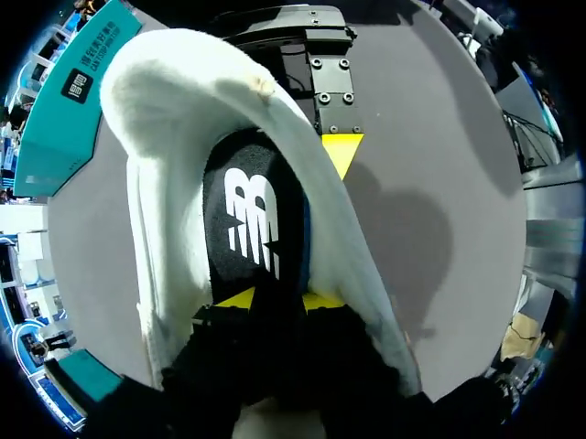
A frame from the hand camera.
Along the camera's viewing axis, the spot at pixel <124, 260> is 15 cm out.
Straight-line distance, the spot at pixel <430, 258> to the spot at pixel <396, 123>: 12 cm.
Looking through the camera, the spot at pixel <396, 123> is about 13 cm away.
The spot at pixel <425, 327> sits 12 cm from the camera.
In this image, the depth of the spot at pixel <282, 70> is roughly 14 cm.
